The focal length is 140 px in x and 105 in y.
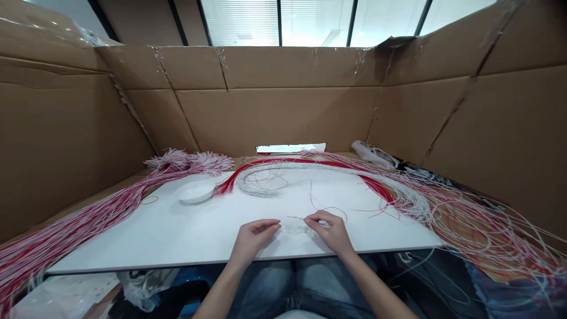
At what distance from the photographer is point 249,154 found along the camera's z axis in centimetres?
82.8

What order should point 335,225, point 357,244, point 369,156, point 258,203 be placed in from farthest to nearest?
point 369,156 > point 258,203 > point 357,244 > point 335,225

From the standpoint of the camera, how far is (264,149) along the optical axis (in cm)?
82.3

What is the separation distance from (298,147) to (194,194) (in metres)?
0.599

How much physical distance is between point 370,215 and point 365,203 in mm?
49

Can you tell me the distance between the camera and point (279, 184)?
1.795ft

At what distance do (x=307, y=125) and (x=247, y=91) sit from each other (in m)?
0.336

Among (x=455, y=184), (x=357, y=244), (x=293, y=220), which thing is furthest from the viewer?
(x=455, y=184)

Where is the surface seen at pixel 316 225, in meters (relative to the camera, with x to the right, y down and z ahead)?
(0.058, 0.187, 0.296)

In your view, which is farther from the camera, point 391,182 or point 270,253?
point 391,182

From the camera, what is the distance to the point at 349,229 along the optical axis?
0.362 metres

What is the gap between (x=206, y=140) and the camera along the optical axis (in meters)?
0.758

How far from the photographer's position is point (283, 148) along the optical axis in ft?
2.755

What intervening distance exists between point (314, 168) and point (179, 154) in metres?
0.640

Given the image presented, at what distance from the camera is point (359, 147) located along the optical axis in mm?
771

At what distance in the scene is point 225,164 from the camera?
0.703 meters

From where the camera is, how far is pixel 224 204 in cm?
45.0

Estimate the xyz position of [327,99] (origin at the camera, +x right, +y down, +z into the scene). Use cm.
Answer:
(17.5, -35.2, 64.4)

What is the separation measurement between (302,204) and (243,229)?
19.6 cm

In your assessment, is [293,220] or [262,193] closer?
[293,220]

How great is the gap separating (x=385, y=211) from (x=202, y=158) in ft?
2.544

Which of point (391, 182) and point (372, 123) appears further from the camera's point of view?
point (372, 123)

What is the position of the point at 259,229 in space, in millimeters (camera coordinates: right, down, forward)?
(-68, 222, 333)
